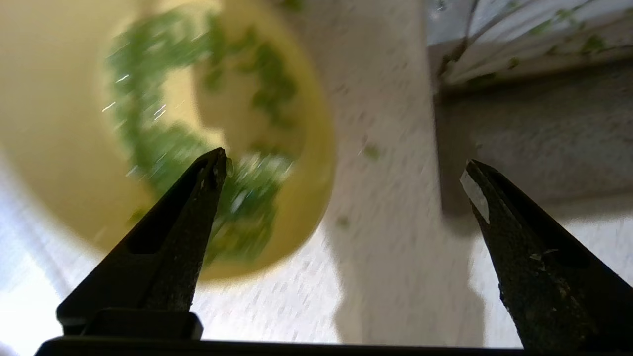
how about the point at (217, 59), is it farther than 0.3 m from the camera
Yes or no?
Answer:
no
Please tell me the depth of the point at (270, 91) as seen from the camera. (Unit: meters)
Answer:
approximately 0.154 m
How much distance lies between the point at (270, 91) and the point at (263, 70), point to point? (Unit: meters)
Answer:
approximately 0.010 m
